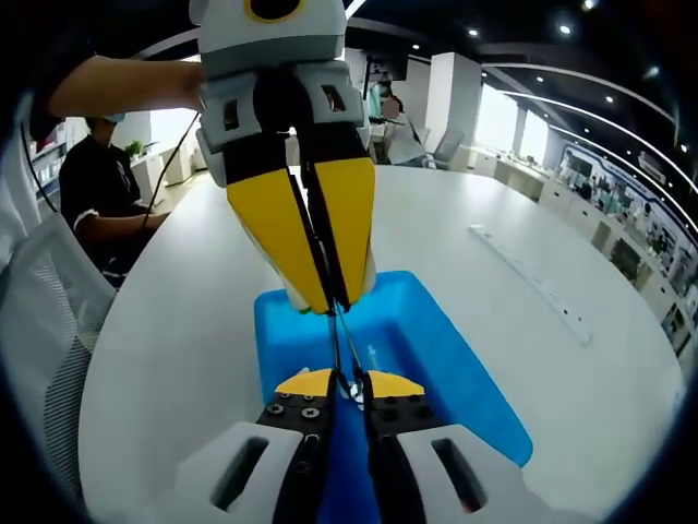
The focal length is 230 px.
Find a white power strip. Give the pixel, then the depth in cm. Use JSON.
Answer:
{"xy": [534, 286], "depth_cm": 26.1}

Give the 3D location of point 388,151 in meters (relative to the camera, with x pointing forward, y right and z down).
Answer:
(1.988, 0.357, -1.104)

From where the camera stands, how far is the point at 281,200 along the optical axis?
7.1 centimetres

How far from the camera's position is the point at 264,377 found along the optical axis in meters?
0.104

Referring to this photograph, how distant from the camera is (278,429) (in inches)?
2.11

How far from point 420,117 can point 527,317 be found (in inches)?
172.11

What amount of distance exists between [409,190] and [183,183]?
151.68 inches

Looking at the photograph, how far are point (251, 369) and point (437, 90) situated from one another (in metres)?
4.467

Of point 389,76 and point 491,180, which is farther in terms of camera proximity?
point 389,76

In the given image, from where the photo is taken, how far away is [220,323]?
18.6 cm

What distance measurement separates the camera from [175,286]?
0.214 metres

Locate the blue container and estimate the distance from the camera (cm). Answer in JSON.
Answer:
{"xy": [464, 377], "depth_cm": 12.3}

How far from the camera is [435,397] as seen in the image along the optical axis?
142mm

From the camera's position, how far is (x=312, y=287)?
71 mm

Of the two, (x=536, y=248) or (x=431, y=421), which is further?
(x=536, y=248)

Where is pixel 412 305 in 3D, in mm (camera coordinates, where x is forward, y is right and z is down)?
(177, 49, 30)

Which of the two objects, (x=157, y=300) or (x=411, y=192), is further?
(x=411, y=192)

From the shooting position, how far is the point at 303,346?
0.574ft

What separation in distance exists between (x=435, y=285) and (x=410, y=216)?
18.5 cm
